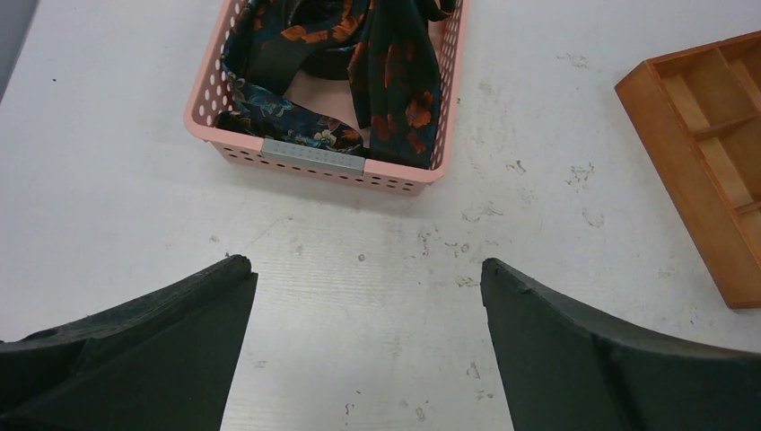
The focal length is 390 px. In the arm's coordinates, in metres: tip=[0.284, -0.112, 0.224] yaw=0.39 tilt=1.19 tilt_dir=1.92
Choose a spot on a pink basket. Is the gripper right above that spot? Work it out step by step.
Pink basket: at (202, 99)
Where the gripper would land: (349, 309)
Offset right in the picture ≈ -0.125 m
Offset up in the picture ≈ 0.155 m
Picture right, in the arm's axes = (cos(yaw), sin(yaw)) = (cos(0.39), sin(0.39)) = (0.925, 0.380)
Picture up, in the arm's axes = (-sin(yaw), cos(yaw)) = (-0.380, 0.925)
Move = offset right · picture right + offset up · picture up = -0.125 · (0.925, 0.380) + 0.155 · (-0.380, 0.925) = (-0.175, 0.096) m
Goal = tip + move = (0.284, -0.112) + (-0.175, 0.096) = (0.109, -0.016) m
Distance to move = √((-0.175)² + 0.096²) = 0.200 m
Lined up (within 0.02 m)? 0.200 ≥ 0.02, so no
